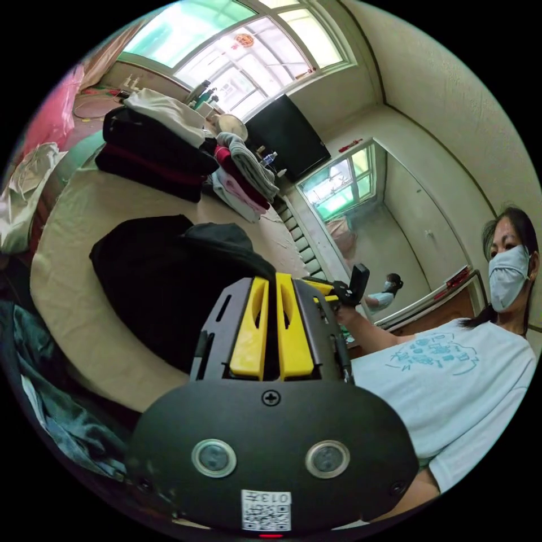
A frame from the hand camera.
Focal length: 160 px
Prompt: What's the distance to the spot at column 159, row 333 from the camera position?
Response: 0.203 meters

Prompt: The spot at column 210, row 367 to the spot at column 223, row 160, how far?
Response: 0.601 meters

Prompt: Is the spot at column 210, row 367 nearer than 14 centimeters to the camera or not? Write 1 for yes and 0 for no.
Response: 1

